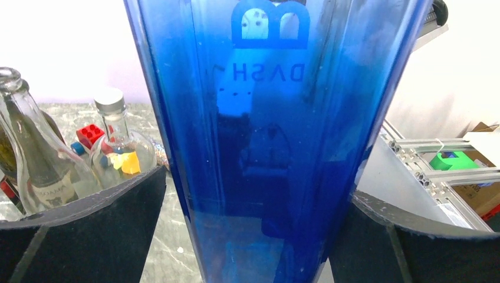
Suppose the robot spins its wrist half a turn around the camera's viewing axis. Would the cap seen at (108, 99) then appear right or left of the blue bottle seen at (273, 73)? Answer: right
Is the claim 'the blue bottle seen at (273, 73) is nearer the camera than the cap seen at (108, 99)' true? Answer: yes
